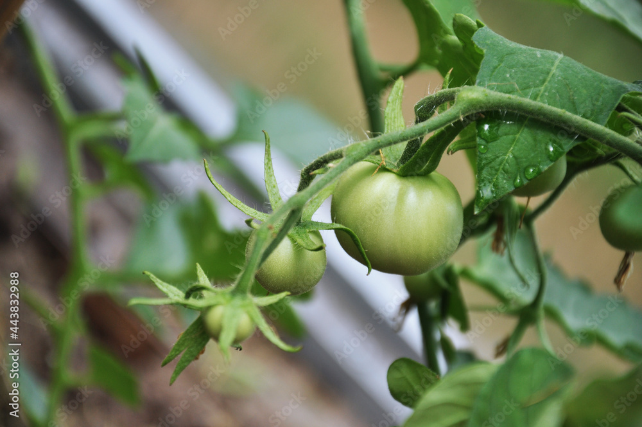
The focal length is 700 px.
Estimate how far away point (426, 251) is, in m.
0.212
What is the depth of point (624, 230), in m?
0.241
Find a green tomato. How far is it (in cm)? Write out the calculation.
Location: (399, 218)
Opposite edges: (333, 197), (459, 238)
Span in the image = sqrt((459 - 333)^2 + (238 - 197)^2) = 133 px
True span: about 4.1 cm
Distance from the camera = focal length * true span / span in the image = 700 * 4.1 / 133 = 21.6 cm
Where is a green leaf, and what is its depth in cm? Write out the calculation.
Location: (527, 135)
Opposite edges: (476, 211), (567, 58)
Span in the image = sqrt((567 - 476)^2 + (211 - 58)^2) = 178 px
True span: about 5.4 cm
Distance from the camera = focal length * true span / span in the image = 700 * 5.4 / 178 = 21.2 cm
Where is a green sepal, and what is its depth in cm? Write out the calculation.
Location: (394, 123)
Opposite edges: (391, 167), (399, 77)
Span in the image = sqrt((399 - 391)^2 + (167 - 77)^2) = 90 px
True span: about 2.9 cm
Distance from the camera = focal length * true span / span in the image = 700 * 2.9 / 90 = 22.6 cm
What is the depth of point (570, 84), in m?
0.214
